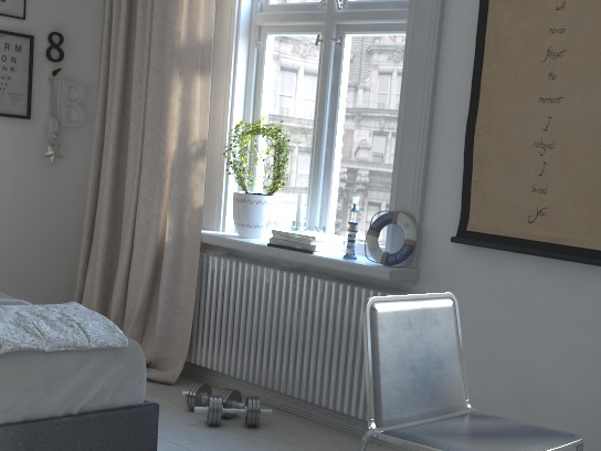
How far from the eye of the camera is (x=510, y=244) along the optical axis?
3.62m

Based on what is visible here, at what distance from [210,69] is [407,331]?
2.20m

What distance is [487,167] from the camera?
3703mm

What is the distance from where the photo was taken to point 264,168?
4678 millimetres

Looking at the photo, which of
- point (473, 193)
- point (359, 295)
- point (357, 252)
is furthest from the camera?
point (357, 252)

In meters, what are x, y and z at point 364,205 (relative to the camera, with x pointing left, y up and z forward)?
(-0.28, 0.09, 4.38)

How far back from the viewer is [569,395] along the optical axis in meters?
3.46

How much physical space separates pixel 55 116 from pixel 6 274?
33.9 inches

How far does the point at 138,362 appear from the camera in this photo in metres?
3.20

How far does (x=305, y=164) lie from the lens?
4651mm

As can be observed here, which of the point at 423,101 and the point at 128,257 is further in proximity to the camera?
the point at 128,257

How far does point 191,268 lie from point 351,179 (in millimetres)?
905

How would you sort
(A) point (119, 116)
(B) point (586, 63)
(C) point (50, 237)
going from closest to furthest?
(B) point (586, 63) < (A) point (119, 116) < (C) point (50, 237)

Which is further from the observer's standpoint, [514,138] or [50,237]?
[50,237]

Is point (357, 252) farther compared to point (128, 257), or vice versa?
point (128, 257)

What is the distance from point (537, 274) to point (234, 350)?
63.7 inches

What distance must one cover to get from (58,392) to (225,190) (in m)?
2.05

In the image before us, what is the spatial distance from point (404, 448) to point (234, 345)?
103cm

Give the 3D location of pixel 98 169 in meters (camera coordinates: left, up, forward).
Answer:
(1.02, 0.28, 5.18)

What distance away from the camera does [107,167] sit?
503 centimetres

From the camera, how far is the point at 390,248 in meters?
4.07

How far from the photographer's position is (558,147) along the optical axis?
3477 mm

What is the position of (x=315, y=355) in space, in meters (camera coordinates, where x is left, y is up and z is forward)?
(-0.06, -0.56, 4.22)
